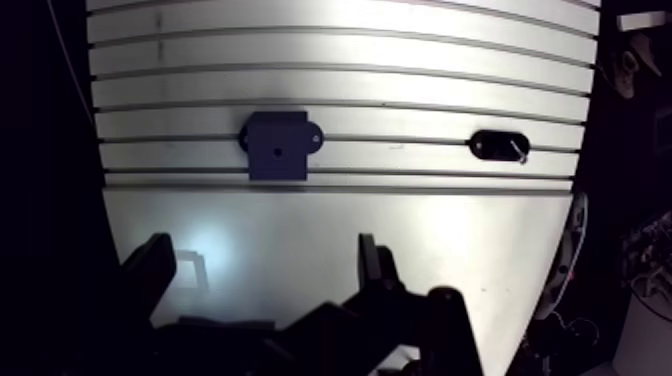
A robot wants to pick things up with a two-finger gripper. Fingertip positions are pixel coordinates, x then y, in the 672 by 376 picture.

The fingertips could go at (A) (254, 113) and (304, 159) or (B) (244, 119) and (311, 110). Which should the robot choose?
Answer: B

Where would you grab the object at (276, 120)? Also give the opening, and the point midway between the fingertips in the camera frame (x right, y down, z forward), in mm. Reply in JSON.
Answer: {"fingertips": [[245, 144], [313, 143]], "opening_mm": 90, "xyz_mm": [-69, -71, 494]}

